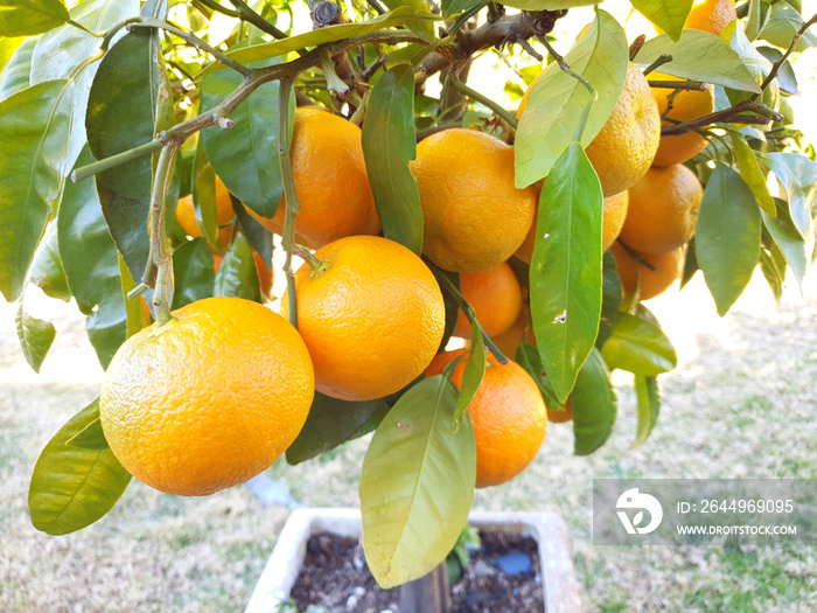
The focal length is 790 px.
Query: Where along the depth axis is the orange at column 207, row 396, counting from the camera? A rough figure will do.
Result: 30 centimeters.
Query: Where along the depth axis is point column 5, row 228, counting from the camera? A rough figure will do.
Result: 33 centimeters.
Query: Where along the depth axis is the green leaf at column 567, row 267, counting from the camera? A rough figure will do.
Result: 31 centimeters.
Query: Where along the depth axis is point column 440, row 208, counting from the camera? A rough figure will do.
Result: 36 centimeters.
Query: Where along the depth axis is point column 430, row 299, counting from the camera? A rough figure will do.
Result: 34 centimeters.
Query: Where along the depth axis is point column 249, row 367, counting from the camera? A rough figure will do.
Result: 30 centimeters.
